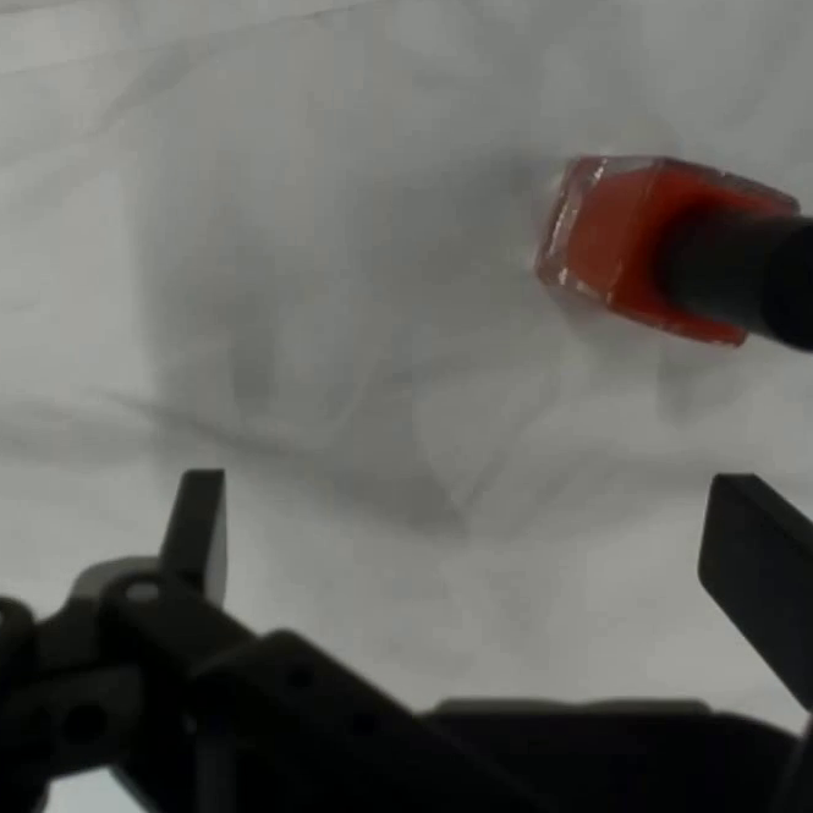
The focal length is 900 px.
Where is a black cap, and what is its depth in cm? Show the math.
Pixel: (786, 276)
Endpoints: (765, 335), (781, 217)
Size in pixels = sqrt((781 - 765)^2 + (335 - 217)^2) = 119 px
Actual size: about 1.6 cm
Distance = focal length * actual size / size in pixels = 900 * 1.6 / 119 = 12.1 cm
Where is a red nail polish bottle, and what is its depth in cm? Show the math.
Pixel: (682, 242)
Endpoints: (694, 337), (744, 178)
Size in pixels = sqrt((744 - 694)^2 + (337 - 178)^2) = 167 px
Actual size: about 2.7 cm
Distance = focal length * actual size / size in pixels = 900 * 2.7 / 167 = 14.6 cm
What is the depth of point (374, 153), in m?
0.187
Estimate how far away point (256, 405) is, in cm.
20.1
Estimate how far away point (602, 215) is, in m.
0.164
